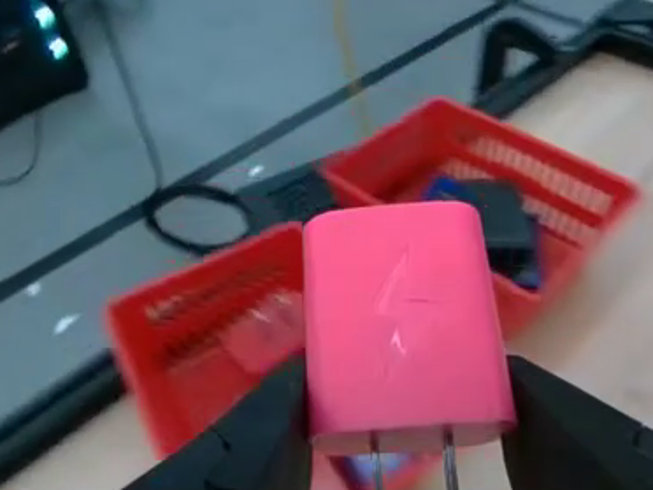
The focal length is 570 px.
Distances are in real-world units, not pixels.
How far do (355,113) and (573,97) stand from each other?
1.49m

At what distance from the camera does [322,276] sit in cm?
10.6

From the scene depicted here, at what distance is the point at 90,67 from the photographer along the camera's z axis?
2.41 meters

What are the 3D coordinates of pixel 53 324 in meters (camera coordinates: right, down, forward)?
(-0.695, 0.203, 1.462)

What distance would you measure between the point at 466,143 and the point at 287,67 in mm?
1936

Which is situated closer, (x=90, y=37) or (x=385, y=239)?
(x=385, y=239)

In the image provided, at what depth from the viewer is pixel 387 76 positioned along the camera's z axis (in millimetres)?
2099

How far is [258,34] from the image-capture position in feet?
7.97

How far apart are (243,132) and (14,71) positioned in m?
0.91

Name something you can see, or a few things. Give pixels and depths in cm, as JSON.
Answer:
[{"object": "pink plug-in charger", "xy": [406, 324], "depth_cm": 10.0}]

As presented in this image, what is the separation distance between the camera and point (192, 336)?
1.049 feet

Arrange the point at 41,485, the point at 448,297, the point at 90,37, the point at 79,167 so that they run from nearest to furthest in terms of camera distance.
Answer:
the point at 448,297, the point at 41,485, the point at 79,167, the point at 90,37

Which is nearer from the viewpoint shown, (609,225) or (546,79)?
(609,225)

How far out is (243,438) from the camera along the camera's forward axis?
0.07 m

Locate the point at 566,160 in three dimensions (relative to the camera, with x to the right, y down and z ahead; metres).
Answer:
(0.145, -0.051, 0.342)

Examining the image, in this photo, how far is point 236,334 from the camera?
328mm

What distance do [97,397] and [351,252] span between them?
0.25m

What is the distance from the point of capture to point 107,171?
190.1 cm
